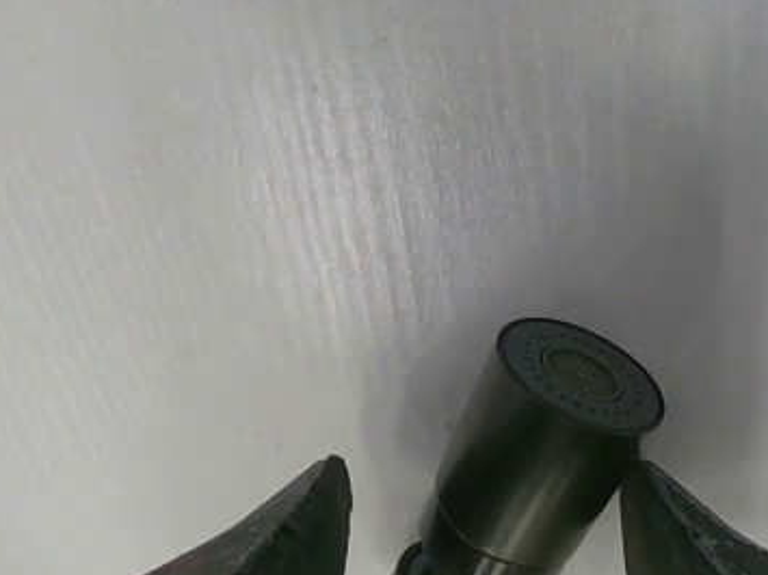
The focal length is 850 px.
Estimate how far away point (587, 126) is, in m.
0.126
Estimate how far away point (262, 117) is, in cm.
14.0
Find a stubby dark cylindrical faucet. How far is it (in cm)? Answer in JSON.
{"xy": [563, 405], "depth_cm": 12.0}
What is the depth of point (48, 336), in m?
0.173
